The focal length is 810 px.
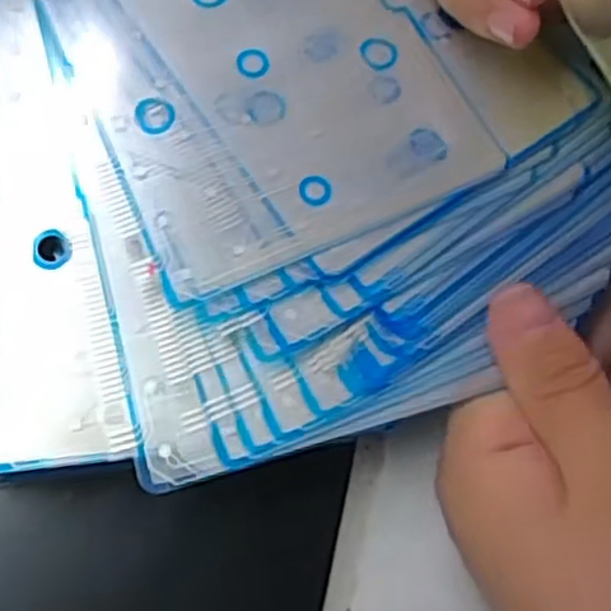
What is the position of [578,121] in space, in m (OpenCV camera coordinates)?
(0.083, -0.057, 0.249)

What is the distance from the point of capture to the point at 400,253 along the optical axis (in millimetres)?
229

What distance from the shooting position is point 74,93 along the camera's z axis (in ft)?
0.75

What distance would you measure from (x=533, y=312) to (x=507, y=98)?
72 mm

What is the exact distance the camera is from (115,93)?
0.23 m

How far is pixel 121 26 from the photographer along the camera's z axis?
235mm

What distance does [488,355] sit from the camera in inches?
8.99

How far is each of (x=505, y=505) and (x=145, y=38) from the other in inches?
6.32

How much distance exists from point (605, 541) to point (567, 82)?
0.434 ft

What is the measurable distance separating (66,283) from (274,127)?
74 millimetres

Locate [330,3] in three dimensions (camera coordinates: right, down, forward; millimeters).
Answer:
(8, -98, 251)

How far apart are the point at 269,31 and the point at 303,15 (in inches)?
0.53

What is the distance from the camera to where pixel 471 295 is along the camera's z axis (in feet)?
0.76

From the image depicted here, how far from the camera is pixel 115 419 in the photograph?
21.6 cm

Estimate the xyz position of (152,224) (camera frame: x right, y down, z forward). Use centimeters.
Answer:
(-4.2, -2.2, 22.0)

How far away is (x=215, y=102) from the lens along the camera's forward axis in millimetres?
233

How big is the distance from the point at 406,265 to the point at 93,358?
0.09 m

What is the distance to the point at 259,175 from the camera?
22.9 centimetres
